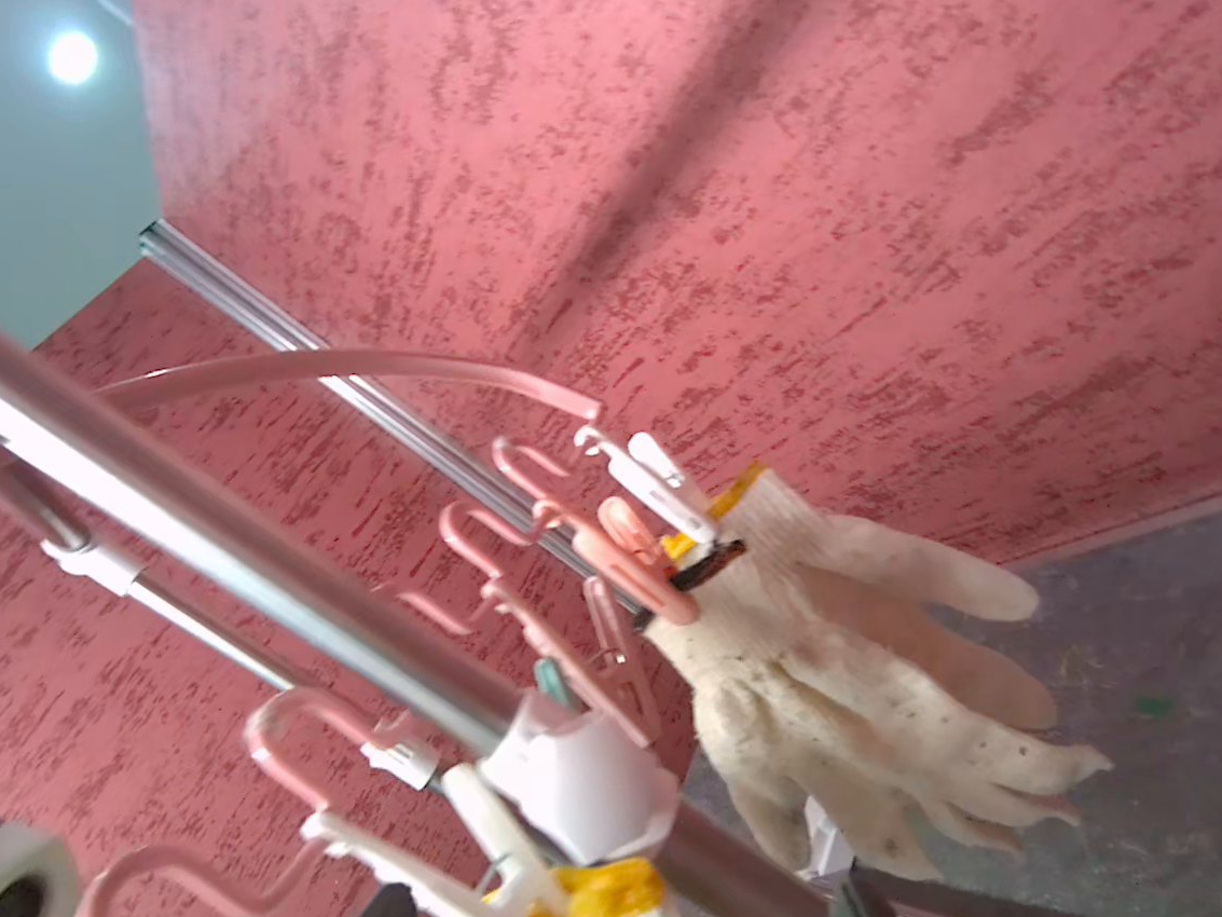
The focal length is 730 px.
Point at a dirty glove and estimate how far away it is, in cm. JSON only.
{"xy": [843, 684], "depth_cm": 30.1}
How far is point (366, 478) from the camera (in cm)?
97.6
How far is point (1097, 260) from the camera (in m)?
0.469
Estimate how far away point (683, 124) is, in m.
0.518
